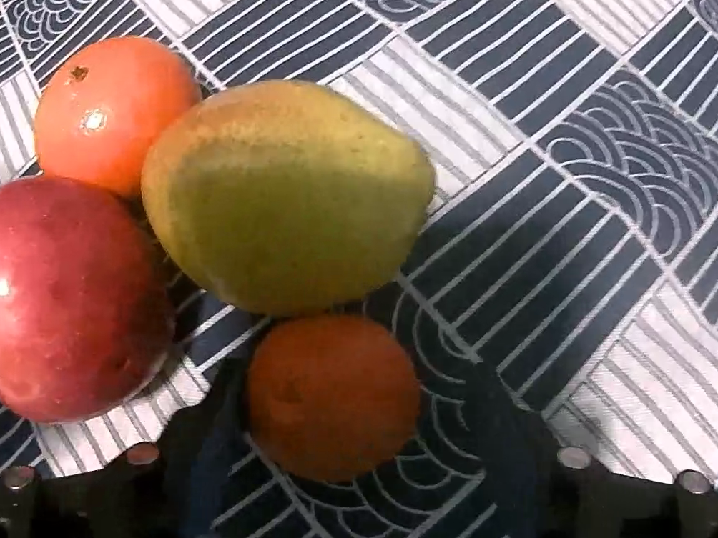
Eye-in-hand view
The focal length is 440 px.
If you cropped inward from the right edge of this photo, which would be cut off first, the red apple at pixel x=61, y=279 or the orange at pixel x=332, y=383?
the orange
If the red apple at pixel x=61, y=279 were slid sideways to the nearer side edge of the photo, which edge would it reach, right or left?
left
